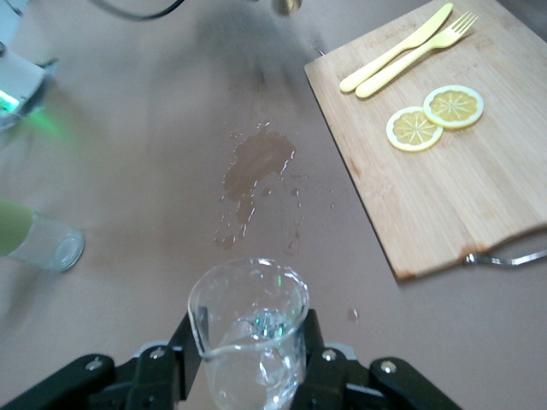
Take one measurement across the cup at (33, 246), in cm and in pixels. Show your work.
True size ~ 7.0 cm
Edge pixels: (28, 263), (44, 215)
Size in pixels = sqrt((44 - 28)**2 + (263 - 215)**2) = 51 px
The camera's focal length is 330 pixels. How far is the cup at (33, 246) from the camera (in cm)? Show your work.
Distance = focal length * true size / size in pixels = 330 * 7.0 / 51 = 45.3 cm
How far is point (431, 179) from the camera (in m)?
0.330
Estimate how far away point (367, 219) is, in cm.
35.6
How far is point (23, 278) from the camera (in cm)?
53.1
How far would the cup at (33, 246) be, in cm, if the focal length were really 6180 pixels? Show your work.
Distance = focal length * true size / size in pixels = 6180 * 7.0 / 51 = 848.2 cm
